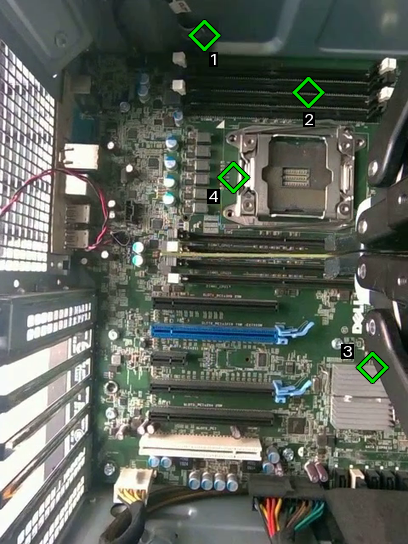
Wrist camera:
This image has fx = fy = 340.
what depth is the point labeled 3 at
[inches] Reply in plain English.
Its depth is about 9.4 inches.

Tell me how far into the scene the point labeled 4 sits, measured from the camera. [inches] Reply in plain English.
Roughly 9.8 inches.

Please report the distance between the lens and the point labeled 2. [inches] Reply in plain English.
About 9.7 inches from the camera.

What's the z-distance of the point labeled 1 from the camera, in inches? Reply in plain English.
Depth: 9.2 inches.

